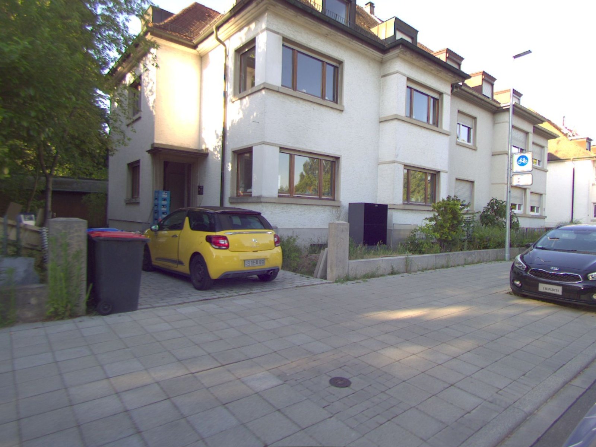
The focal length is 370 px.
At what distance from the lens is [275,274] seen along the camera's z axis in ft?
24.7

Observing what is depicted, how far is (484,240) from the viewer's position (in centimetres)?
1319

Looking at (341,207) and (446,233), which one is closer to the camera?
(446,233)

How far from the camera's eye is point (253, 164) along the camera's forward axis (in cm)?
1045

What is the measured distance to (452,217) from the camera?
37.2ft

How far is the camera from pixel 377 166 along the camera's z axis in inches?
514

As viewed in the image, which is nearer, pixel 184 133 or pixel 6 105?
pixel 6 105

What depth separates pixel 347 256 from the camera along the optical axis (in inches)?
314

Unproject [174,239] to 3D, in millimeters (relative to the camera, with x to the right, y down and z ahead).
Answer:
(-2400, 293, 7301)

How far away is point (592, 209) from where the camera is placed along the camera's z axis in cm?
3066

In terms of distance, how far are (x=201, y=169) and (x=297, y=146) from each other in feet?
13.7

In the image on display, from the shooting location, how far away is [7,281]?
5.40 m

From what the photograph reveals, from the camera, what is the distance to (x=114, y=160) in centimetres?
1669

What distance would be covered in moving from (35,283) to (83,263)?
537 mm

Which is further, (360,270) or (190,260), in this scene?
(360,270)

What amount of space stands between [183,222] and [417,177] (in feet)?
42.3

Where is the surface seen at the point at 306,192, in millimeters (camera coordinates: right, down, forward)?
(272, -912, 11340)

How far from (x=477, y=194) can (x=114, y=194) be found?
1704 cm

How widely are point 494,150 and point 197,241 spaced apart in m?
17.3

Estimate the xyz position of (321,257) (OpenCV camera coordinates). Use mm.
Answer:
(521, 724, 8093)

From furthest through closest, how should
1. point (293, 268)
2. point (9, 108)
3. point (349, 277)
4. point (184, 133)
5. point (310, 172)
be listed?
point (310, 172)
point (184, 133)
point (293, 268)
point (349, 277)
point (9, 108)

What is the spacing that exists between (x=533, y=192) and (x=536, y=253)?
19.2 m

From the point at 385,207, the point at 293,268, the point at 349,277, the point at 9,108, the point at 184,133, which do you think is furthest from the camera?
the point at 184,133
